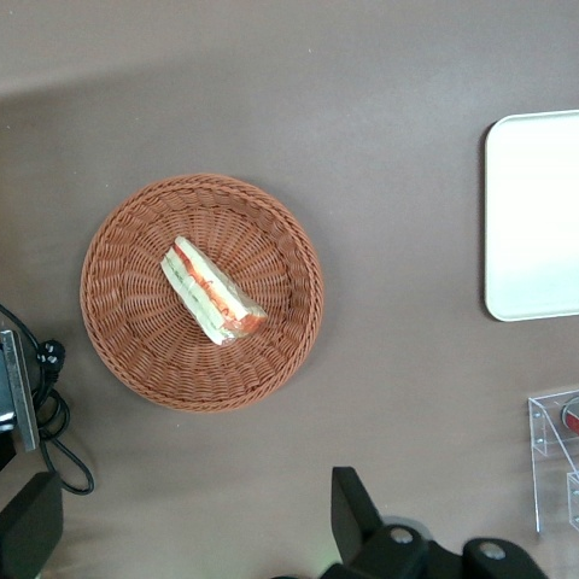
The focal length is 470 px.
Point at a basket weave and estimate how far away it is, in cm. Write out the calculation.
Location: (147, 338)
Opposite edges: (81, 293), (322, 293)
Size in pixels = 322 − 81 = 241 px
True size ≈ 29.0 cm
Depth = focal length × true size ÷ size in pixels = 470 × 29.0 ÷ 241 = 56.6 cm
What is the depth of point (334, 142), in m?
0.587
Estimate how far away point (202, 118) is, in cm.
57.8
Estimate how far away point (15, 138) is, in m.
0.576
